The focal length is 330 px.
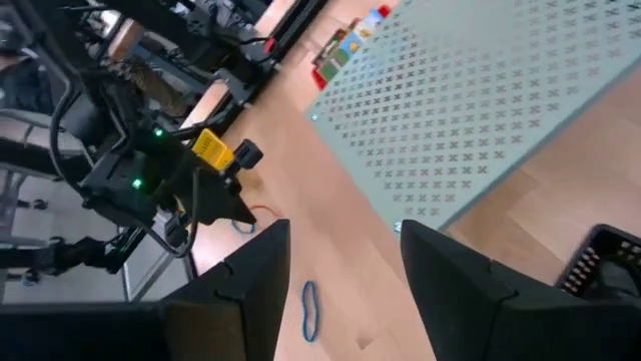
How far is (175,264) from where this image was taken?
2.146 metres

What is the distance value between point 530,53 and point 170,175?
1.288ft

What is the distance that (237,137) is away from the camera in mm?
706

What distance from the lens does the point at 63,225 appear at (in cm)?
357.1

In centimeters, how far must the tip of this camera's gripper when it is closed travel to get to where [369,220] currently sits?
34.5

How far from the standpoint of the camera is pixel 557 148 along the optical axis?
0.338 meters

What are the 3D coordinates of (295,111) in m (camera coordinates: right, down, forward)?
(-0.044, -0.126, 0.613)

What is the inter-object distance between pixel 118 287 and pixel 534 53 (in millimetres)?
3014

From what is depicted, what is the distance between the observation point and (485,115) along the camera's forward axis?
0.256 meters

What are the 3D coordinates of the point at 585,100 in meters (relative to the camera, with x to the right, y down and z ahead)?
(0.180, -0.053, 0.217)

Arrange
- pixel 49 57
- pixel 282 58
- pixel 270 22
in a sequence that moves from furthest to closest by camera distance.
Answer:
1. pixel 270 22
2. pixel 282 58
3. pixel 49 57

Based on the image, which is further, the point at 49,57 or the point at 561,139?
the point at 49,57

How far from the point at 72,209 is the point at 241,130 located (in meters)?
3.863

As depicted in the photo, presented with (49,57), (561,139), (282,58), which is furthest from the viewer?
(282,58)

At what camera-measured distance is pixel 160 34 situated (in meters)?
0.557

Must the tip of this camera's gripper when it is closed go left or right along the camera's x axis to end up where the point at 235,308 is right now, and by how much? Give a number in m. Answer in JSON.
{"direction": "left", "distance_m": 0.025}

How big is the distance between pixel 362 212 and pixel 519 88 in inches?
10.19

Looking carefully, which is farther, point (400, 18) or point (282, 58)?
point (282, 58)

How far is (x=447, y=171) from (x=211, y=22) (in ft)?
1.777

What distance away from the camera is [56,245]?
0.744 meters

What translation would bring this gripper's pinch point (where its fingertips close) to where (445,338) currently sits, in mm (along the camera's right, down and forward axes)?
(20, 20, -31)

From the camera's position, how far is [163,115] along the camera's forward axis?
2.524m

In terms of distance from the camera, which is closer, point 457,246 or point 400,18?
point 457,246

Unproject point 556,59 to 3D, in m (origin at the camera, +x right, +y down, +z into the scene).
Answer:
(0.175, -0.088, 0.237)

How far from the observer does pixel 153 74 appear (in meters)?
2.091

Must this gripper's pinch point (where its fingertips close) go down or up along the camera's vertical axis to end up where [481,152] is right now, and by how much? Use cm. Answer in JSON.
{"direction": "up", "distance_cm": 3.9}

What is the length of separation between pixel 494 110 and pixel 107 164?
1.274 ft
